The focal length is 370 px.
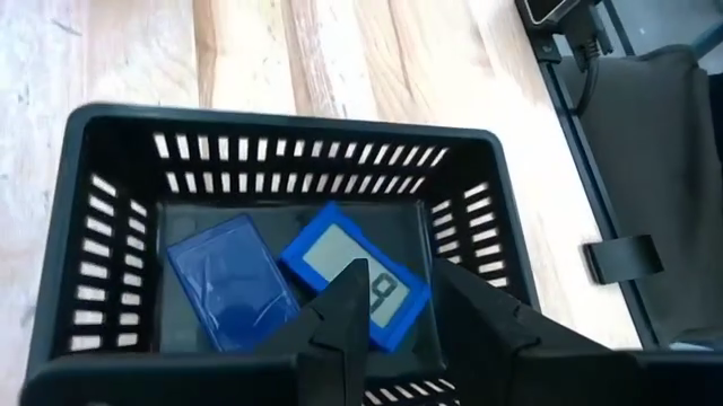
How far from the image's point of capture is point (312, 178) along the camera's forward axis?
16.1 centimetres

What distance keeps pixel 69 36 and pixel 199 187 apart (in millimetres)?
98

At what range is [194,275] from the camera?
0.450ft

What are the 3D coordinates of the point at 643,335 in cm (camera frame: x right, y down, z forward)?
(16.3, 7.5, 21.2)

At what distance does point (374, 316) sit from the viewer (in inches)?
6.28

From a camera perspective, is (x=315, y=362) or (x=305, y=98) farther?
(x=305, y=98)

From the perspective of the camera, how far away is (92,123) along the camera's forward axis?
0.362ft

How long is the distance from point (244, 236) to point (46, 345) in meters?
0.07

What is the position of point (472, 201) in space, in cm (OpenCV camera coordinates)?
(4.7, -0.3, 16.0)

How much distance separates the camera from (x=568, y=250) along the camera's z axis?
0.21m

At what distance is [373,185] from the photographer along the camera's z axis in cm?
17.4

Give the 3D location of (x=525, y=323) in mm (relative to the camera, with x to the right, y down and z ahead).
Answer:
(30, 21, 67)

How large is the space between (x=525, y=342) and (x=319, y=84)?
0.568ft

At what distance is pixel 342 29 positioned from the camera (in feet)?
0.71

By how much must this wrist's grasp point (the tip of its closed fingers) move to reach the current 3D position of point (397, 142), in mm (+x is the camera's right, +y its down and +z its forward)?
(3, -45, 38)

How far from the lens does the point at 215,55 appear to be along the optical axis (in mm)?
185

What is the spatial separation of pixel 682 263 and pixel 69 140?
571 mm

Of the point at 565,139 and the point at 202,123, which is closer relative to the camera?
the point at 202,123

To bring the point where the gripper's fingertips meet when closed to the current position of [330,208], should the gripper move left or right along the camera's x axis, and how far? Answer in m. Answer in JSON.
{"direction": "left", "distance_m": 0.026}

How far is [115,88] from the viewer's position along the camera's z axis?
16.5 cm

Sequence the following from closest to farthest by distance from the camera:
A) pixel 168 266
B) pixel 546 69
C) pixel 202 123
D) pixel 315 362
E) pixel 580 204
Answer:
pixel 315 362
pixel 202 123
pixel 168 266
pixel 580 204
pixel 546 69

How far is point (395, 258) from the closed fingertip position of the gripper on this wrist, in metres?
0.07

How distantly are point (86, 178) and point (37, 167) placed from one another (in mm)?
61

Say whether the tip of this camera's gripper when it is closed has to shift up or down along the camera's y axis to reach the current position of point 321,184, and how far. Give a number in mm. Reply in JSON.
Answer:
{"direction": "up", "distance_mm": 30}

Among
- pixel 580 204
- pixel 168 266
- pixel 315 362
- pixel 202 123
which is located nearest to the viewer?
pixel 315 362

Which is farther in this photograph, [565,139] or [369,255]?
[565,139]

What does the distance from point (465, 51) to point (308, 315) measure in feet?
0.74
